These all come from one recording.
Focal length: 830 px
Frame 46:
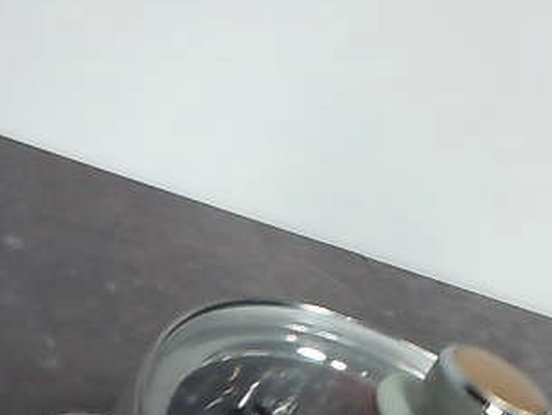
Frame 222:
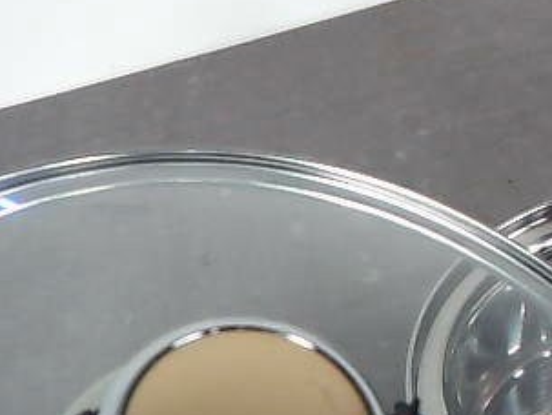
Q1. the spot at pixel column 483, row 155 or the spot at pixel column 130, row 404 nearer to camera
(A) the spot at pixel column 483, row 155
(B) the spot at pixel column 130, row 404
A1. (B) the spot at pixel column 130, row 404

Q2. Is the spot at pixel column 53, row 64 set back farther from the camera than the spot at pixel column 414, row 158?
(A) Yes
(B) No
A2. (A) Yes

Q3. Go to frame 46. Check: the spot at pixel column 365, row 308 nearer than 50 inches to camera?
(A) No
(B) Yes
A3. (B) Yes

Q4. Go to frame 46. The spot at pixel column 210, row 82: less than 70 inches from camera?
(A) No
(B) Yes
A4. (B) Yes

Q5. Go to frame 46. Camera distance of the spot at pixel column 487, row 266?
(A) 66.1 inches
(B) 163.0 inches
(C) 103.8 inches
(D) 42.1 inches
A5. (D) 42.1 inches

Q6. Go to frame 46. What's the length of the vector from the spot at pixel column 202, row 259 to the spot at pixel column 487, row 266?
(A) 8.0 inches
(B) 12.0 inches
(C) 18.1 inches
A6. (C) 18.1 inches

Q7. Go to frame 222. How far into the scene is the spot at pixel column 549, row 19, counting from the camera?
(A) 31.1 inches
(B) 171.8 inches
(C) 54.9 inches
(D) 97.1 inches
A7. (A) 31.1 inches

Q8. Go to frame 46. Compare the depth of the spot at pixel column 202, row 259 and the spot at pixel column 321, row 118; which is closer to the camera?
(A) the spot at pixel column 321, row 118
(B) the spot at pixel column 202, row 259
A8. (B) the spot at pixel column 202, row 259

